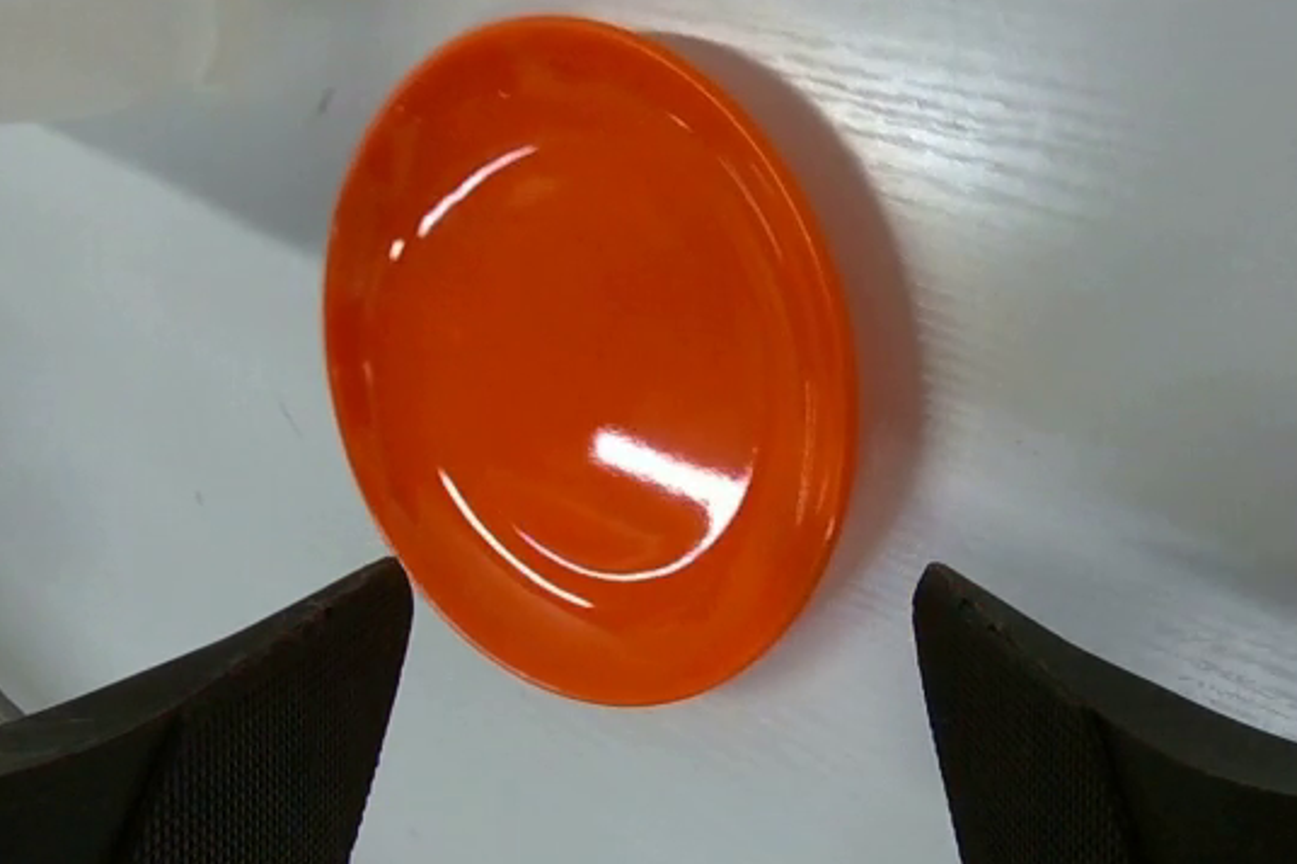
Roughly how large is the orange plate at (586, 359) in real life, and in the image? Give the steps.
True span ≈ 14.9 cm
Edge pixels: (499, 22), (683, 697)
Apparent span = √((683 − 499)² + (697 − 22)²) = 700 px
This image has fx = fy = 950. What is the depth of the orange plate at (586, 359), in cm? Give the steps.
Depth = focal length × true span ÷ apparent span = 950 × 14.9 ÷ 700 = 20.2 cm
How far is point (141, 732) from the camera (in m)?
0.081
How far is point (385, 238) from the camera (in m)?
0.243
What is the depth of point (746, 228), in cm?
18.4
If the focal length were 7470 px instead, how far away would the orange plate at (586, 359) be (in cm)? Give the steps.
Depth = focal length × true span ÷ apparent span = 7470 × 14.9 ÷ 700 = 159.0 cm
